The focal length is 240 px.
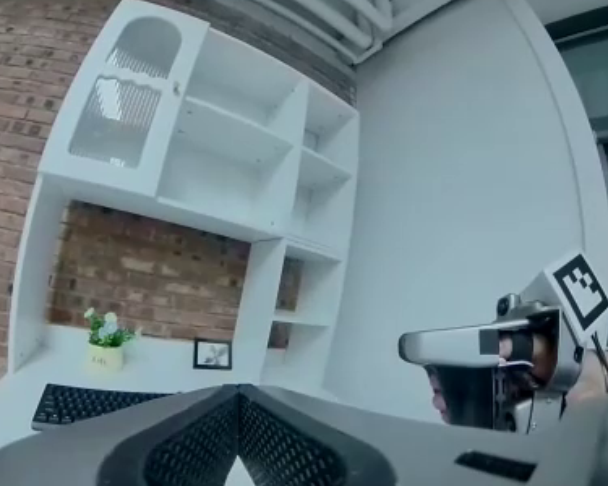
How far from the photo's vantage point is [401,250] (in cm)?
116.1

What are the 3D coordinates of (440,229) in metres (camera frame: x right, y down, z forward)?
(0.586, -0.063, 1.048)

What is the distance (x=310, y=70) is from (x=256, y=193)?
983 millimetres

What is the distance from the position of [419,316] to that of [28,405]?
1.294m

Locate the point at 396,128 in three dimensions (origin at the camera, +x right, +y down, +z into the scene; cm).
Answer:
(52.7, -62.2, 132.3)

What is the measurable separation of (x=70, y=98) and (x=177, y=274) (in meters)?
0.686

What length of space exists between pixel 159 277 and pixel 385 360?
1028mm

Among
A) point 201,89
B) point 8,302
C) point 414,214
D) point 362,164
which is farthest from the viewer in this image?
point 362,164

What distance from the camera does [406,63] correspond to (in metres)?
1.335

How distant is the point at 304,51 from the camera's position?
137.2 cm

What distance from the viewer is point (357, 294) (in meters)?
1.268

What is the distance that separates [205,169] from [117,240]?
0.427m

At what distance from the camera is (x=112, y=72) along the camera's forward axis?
45.1 cm

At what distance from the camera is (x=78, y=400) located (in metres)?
0.288

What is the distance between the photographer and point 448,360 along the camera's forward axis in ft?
0.588

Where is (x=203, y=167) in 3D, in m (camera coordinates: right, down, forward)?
(-0.369, -0.296, 0.858)

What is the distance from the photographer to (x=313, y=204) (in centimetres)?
116.4

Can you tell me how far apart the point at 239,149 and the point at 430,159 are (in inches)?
34.71

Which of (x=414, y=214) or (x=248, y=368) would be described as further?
(x=414, y=214)

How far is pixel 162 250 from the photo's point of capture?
80.5cm

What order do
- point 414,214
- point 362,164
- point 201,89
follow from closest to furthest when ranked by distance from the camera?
point 201,89, point 414,214, point 362,164

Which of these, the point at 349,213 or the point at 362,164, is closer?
the point at 349,213

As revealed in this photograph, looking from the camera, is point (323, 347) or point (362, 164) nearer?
point (323, 347)
